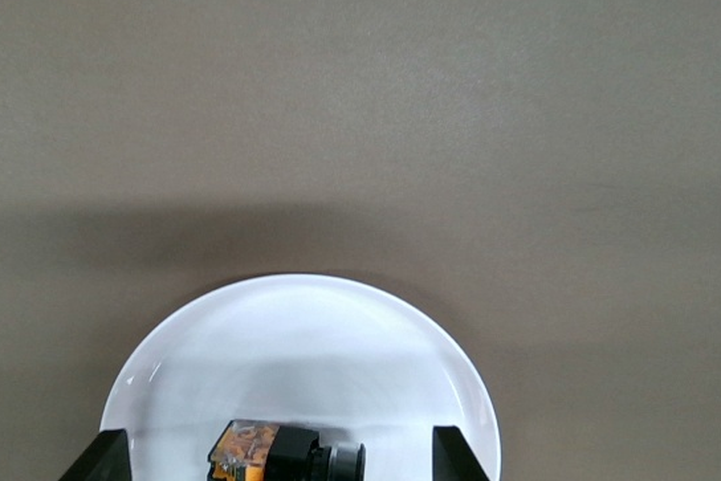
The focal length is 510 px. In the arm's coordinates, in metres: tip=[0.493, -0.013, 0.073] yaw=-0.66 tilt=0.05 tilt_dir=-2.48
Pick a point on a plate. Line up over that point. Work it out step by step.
Plate: at (328, 354)
Where the gripper would land: (291, 351)
Gap right in the image ≈ 0.016 m
Gap up in the image ≈ -0.001 m
Image right, in the arm's axes = (cos(yaw), sin(yaw)) = (cos(-0.66), sin(-0.66)) = (0.790, -0.613)
Image up, in the arm's axes = (-sin(yaw), cos(yaw)) = (0.613, 0.790)
Move = gap right × image right + gap up × image up = 0.016 × (0.790, -0.613) + (-0.001) × (0.613, 0.790) = (0.012, -0.011) m
Goal = tip + move = (0.493, -0.013) + (0.012, -0.011) = (0.505, -0.024) m
Length of the move = √(0.012² + (-0.011)²) = 0.016 m
Lined up before moving (within 0.02 m)? 0.016 < 0.02, so yes
